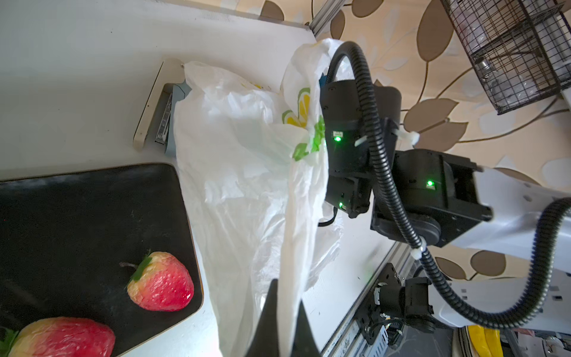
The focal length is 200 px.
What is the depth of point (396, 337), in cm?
49.0
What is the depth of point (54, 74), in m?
0.267
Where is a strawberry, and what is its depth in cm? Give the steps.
Position in the image: (161, 286)
Edge pixels: (137, 268), (189, 301)
Size in the image = sqrt((189 - 137)^2 + (301 - 268)^2) = 62 px
True size ≈ 7.2 cm
Distance from the camera = focal length * true size / size in the image = 200 * 7.2 / 62 = 23.2 cm
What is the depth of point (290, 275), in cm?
8.1
